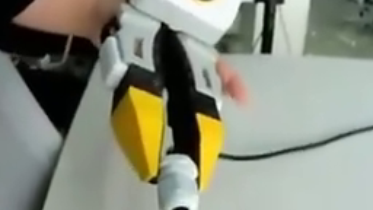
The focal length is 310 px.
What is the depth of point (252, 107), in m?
0.470
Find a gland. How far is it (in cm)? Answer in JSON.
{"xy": [177, 190], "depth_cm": 14.1}
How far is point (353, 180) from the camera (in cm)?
32.6
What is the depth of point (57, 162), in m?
0.386
